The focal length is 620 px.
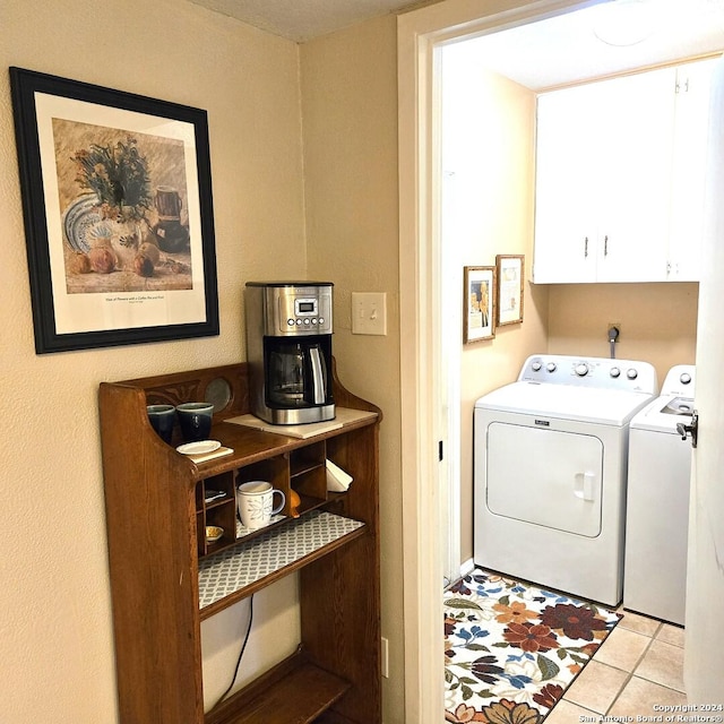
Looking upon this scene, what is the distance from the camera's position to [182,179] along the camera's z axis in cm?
158

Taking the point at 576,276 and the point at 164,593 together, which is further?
the point at 576,276

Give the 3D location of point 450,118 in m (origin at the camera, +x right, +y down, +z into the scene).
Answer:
(0.37, -1.03, 2.60)

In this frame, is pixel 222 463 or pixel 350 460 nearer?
pixel 222 463

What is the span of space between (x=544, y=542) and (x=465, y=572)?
1.41ft

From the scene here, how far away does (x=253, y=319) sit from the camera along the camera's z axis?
1.70m

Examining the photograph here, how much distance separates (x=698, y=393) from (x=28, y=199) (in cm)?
189

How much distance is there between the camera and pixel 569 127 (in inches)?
119

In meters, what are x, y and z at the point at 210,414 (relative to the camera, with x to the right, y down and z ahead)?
(-0.37, 0.13, 1.51)

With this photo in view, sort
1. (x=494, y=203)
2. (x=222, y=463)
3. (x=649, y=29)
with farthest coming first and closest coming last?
(x=494, y=203) → (x=649, y=29) → (x=222, y=463)

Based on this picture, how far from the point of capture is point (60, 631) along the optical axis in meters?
1.42

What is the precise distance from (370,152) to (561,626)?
2.04m

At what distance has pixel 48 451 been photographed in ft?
4.49

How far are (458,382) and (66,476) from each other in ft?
5.85

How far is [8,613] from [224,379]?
2.42 ft

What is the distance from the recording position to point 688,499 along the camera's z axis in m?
2.44

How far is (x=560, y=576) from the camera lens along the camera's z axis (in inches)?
111

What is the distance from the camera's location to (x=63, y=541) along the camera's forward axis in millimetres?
1414

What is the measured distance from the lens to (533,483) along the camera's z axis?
2.83 m

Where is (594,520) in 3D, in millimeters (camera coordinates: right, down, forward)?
(1010, 691, 2682)

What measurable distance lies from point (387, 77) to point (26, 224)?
100 centimetres

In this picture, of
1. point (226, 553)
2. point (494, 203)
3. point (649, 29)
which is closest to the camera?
point (226, 553)

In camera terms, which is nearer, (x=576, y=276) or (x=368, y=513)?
(x=368, y=513)
